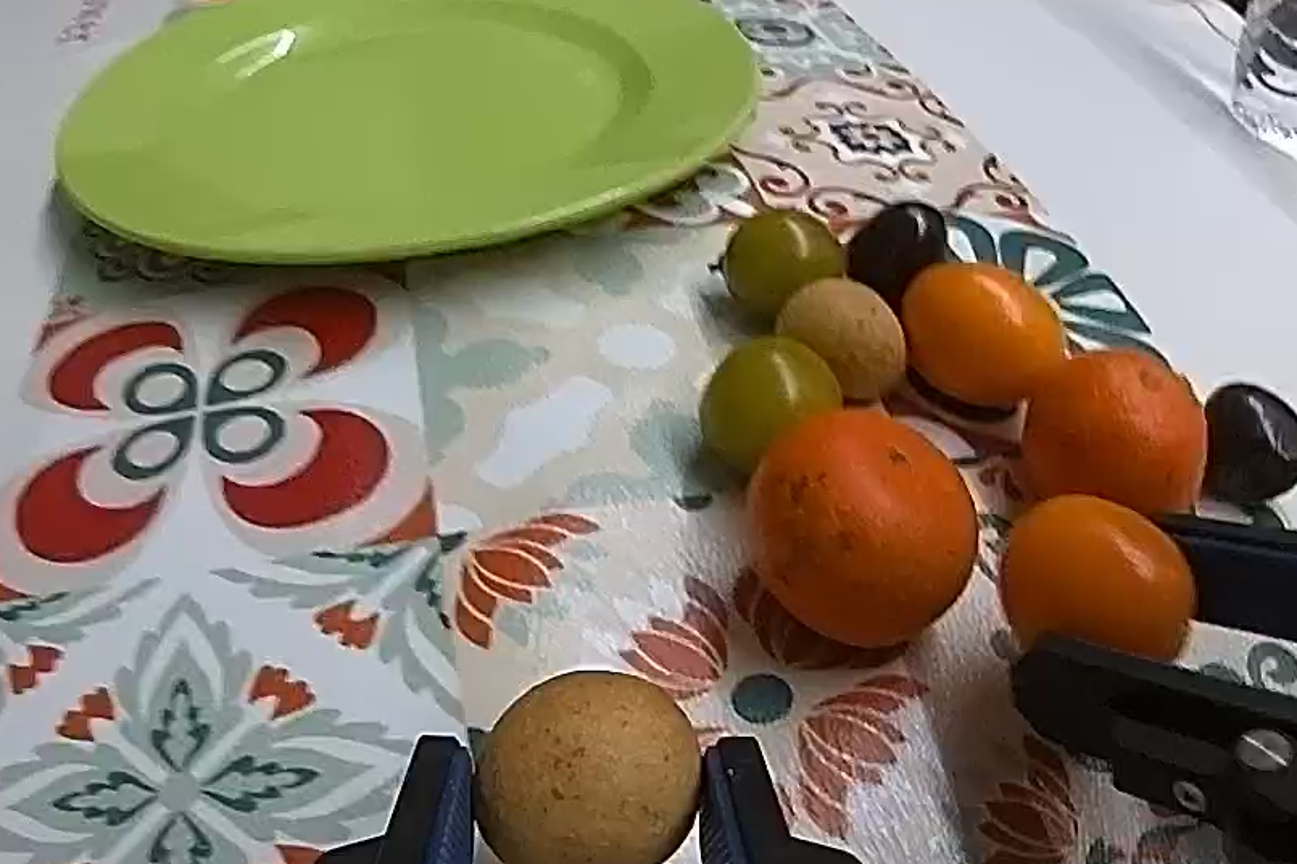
To set a cup at the far left of the pair in the image, next to which object should it go, the round tan rough-skinned fruit at 592,768 or the orange fruit at 859,519?
Answer: The round tan rough-skinned fruit
Which side should I shove the orange fruit at 859,519 from, right or left, so it slides out of the frame across the closer side edge?
Answer: Left
Which side of centre, left or right, is the only one the part of the plain lime-green round plate at 395,105 is absent from?
Answer: Right
